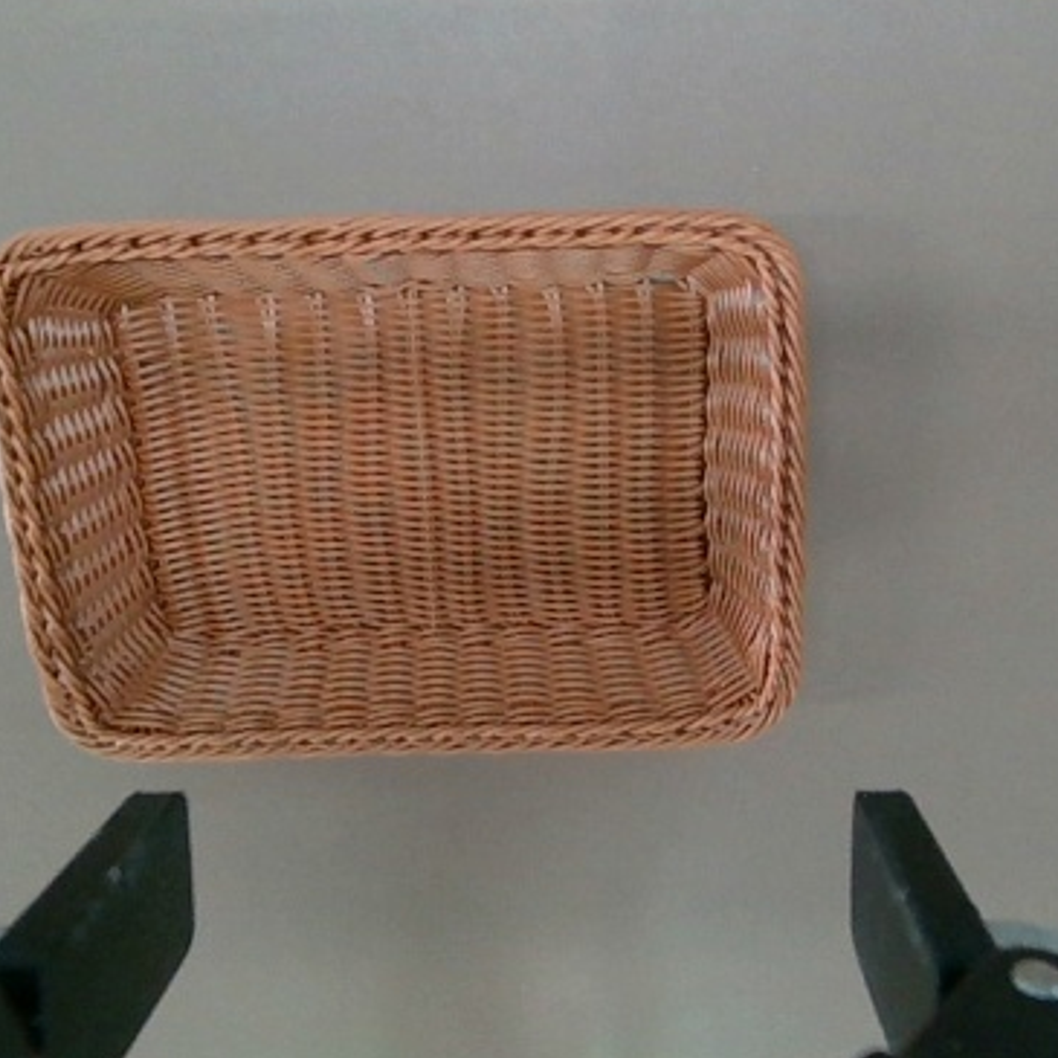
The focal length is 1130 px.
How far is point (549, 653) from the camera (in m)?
0.545
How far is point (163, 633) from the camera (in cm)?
55.4
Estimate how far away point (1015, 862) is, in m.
0.603
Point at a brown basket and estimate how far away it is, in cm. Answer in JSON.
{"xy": [357, 482], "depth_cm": 53.9}
